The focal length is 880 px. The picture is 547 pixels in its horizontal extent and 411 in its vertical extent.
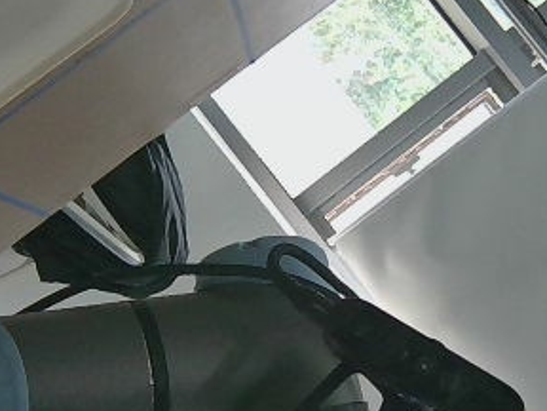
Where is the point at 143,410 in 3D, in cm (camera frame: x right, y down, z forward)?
(-6.1, 9.6, 41.6)

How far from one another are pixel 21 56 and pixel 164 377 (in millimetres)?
593

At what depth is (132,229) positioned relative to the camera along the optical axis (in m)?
2.118

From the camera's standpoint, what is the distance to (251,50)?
1.369 m

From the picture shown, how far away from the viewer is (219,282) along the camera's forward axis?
46.8cm

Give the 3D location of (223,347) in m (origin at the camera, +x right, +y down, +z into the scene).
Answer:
(-0.025, 0.070, 0.435)

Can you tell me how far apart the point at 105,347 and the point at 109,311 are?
27 mm

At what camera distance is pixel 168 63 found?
3.953ft

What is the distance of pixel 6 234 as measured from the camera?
1.370 m

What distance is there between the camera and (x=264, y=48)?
139.9 cm

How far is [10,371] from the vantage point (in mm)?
389

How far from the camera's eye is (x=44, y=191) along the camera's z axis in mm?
1312

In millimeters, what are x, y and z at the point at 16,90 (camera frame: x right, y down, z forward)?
(-273, -121, 981)

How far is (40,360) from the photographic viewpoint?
400 millimetres
